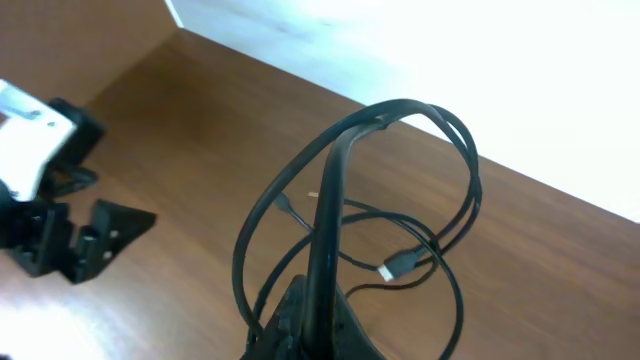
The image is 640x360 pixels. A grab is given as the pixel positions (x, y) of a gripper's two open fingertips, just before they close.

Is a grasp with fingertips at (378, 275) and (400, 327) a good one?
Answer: No

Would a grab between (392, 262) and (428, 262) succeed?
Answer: No

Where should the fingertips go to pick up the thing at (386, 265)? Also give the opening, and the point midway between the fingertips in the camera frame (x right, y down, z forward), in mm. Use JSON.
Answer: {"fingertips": [[392, 250], [410, 280]], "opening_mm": 54, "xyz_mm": [136, 139, 523]}

